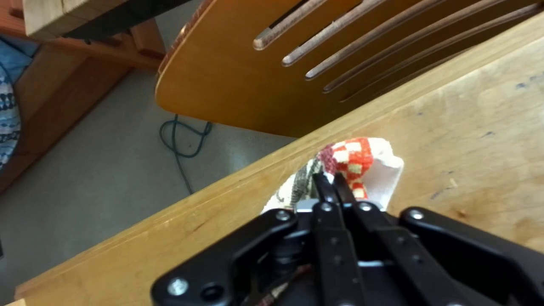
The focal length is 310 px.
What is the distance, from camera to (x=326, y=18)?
0.839 ft

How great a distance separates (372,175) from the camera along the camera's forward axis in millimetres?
164

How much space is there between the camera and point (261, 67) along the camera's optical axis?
289mm

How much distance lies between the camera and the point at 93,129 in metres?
1.60

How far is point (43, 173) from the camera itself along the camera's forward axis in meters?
1.88

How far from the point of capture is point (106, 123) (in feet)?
5.08

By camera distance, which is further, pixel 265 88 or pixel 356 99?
pixel 356 99

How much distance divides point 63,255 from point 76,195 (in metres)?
0.41

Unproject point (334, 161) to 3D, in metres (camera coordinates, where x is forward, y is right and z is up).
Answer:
(0.161, 0.031, -0.003)

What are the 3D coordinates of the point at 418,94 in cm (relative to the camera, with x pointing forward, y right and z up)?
(19.6, 9.0, 3.8)

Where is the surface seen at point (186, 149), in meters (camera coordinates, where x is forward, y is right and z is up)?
(1.310, -0.369, 0.023)

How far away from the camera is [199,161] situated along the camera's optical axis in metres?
1.28

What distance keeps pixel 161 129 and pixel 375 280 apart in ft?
4.58

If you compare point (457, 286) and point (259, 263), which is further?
point (259, 263)

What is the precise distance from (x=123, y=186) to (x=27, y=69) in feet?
2.11

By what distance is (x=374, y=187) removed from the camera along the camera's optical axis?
167 millimetres

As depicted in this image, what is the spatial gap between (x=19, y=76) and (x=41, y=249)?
1.36 m

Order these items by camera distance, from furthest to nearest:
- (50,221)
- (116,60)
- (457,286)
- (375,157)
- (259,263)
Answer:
(50,221) → (116,60) → (375,157) → (259,263) → (457,286)

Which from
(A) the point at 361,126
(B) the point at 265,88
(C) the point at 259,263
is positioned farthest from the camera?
(B) the point at 265,88

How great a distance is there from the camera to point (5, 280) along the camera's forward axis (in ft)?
7.31

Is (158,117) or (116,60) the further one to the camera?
(158,117)

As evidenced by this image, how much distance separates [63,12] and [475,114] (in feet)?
1.51

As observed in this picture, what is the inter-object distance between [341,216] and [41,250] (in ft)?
7.97
